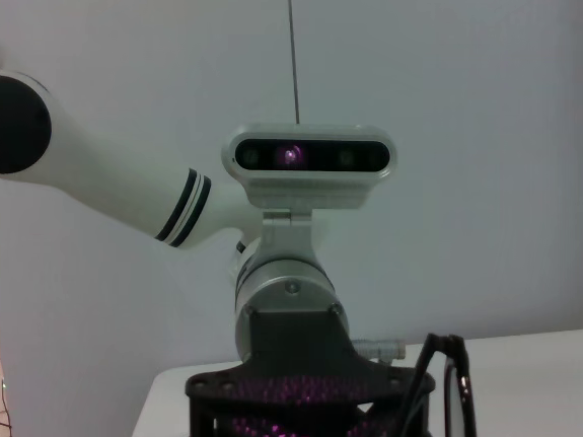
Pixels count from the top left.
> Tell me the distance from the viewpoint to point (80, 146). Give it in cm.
43.1 centimetres
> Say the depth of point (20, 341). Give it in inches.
29.9 inches
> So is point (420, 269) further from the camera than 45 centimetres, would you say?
yes
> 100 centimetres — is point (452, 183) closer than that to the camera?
yes
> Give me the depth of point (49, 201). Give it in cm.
72.9 centimetres
